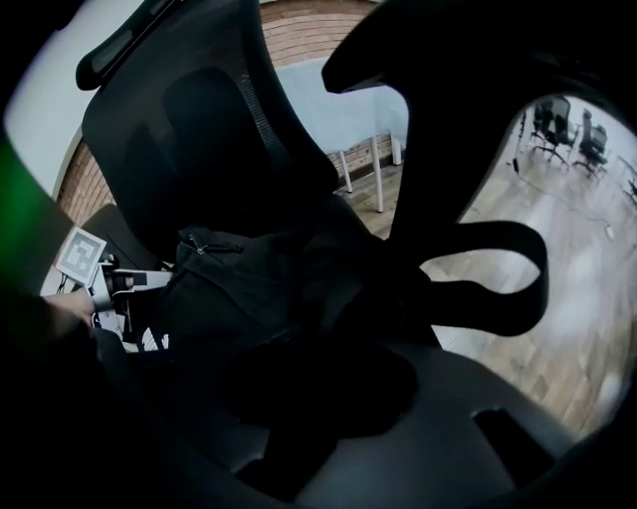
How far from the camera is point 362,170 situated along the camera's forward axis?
1175 mm

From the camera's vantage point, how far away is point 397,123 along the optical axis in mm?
400

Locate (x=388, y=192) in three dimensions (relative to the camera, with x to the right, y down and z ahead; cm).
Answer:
(49.1, -42.8, 98.2)

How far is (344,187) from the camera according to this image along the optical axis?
1.16 meters

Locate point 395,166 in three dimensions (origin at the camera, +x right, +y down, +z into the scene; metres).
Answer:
(0.691, -0.785, 1.185)

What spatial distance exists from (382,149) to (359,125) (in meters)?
0.98

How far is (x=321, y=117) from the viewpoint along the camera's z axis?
1.130ft

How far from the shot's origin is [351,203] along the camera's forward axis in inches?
40.15

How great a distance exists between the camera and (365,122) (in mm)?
403

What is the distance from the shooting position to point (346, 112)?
0.36 m

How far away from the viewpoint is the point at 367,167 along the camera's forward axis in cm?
117.3

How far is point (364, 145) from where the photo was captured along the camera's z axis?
1.07 meters

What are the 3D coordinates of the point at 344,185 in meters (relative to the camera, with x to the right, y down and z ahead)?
(0.202, -0.547, 1.164)
